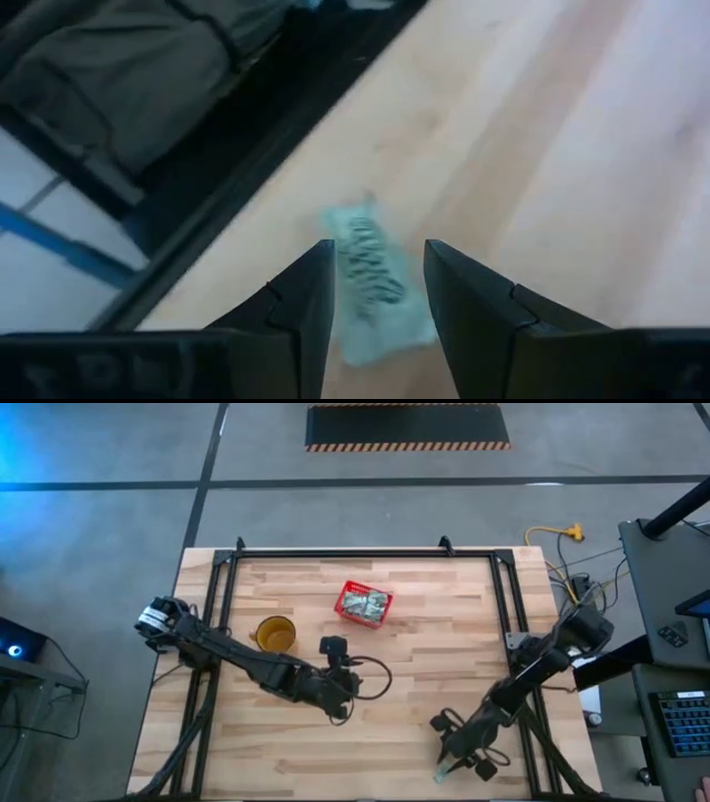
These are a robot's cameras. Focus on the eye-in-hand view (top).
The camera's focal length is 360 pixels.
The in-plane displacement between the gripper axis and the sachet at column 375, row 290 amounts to 0.003 metres to the left and 0.016 metres down.
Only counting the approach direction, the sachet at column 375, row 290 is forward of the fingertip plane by 0.007 metres.
